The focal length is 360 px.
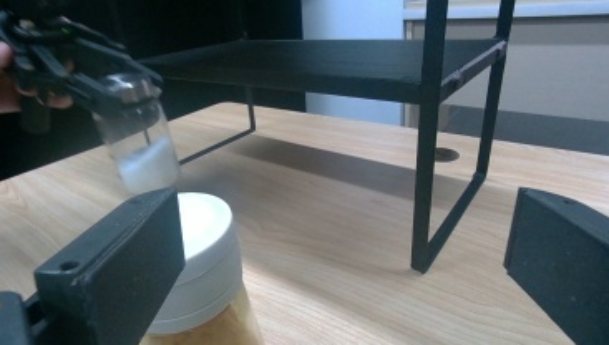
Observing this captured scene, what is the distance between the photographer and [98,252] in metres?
0.064

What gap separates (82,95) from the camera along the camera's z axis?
36.1 cm

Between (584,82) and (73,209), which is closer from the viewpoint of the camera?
(73,209)

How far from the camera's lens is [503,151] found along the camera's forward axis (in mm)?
603

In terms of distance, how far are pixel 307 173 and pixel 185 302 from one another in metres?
0.440

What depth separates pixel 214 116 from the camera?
91.6cm

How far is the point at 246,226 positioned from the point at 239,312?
277mm

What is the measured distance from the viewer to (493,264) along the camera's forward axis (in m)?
0.366

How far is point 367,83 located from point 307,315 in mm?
220

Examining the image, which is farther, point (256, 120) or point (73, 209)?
point (256, 120)

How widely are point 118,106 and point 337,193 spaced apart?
0.305m

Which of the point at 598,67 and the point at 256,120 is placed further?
the point at 598,67

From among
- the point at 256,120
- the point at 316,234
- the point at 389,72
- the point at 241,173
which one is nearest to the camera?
the point at 389,72

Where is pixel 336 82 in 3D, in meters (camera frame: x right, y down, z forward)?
(0.030, -0.085, 0.341)

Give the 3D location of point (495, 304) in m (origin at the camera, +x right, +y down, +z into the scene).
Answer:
(0.174, 0.120, 0.320)

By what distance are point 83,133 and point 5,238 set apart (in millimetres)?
699

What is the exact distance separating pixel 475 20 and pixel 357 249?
57.14 inches

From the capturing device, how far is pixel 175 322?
0.171 m

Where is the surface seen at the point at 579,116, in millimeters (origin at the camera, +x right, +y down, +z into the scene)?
(1089, -220, 1396)

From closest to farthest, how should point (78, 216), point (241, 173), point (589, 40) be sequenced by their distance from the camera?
point (78, 216) < point (241, 173) < point (589, 40)

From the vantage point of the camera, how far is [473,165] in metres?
0.569

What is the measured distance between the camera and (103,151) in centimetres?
76.6

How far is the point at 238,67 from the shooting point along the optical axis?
1.418ft
